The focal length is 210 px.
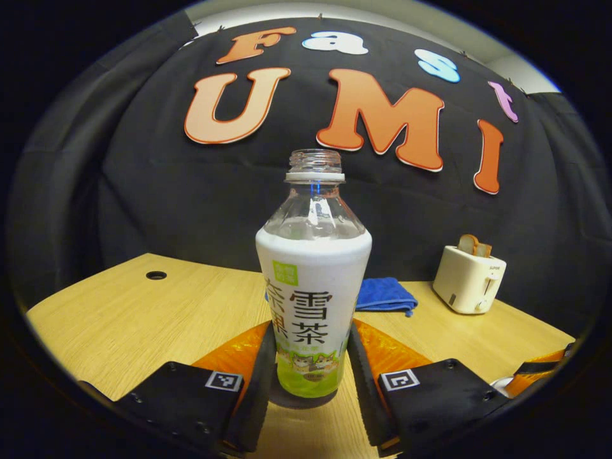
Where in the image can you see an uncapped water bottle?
(313, 280)

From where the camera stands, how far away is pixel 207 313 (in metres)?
0.307

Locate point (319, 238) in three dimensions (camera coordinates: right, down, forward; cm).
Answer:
(0.6, 0.4, 8.4)

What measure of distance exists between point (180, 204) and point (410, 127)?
651mm

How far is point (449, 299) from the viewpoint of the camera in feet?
1.351

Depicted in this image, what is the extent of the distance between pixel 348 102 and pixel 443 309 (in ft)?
2.088

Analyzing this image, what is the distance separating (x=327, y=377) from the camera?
117mm

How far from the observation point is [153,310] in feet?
0.868

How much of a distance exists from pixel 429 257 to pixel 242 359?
24.39 inches

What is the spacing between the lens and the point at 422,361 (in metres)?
0.072

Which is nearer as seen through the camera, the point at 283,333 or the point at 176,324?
the point at 283,333

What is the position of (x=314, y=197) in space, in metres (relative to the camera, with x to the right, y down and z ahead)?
(0.004, -0.017, 0.094)

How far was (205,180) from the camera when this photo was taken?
0.455 metres

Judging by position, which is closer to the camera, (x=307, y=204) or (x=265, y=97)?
(x=307, y=204)

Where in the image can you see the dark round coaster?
[297, 402]

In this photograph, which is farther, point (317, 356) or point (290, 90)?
point (290, 90)

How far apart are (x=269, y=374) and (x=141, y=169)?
660mm

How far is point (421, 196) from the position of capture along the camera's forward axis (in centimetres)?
47.0

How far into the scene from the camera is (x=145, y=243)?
0.496 meters
